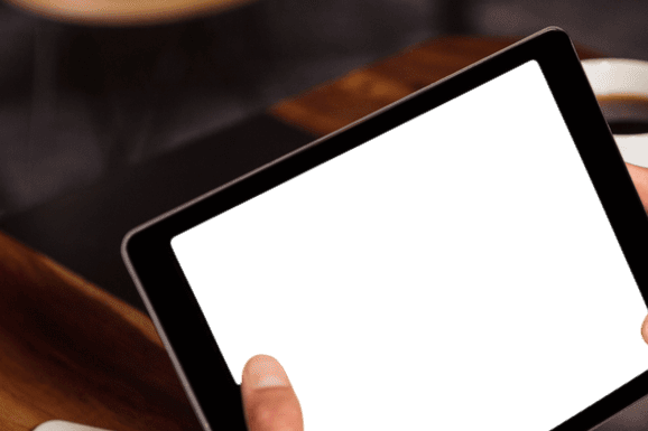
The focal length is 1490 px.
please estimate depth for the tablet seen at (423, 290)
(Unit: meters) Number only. 0.702
